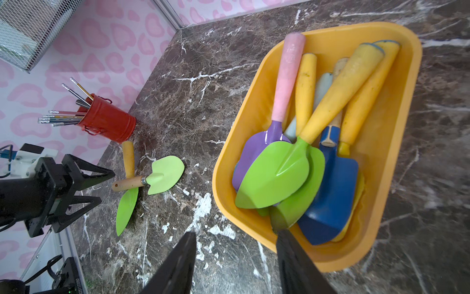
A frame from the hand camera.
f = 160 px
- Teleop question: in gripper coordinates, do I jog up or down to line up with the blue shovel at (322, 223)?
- down
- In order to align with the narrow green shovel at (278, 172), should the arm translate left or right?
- right
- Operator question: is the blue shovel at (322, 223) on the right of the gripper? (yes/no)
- yes
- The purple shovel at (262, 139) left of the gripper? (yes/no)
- no
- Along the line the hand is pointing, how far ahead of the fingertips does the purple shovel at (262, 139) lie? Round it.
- 15 centimeters
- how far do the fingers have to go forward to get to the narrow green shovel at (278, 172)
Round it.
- 11 centimeters
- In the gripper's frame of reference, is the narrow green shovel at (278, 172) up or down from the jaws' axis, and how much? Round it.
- down by 3 centimeters
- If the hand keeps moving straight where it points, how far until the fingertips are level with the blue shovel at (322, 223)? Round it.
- 6 centimeters
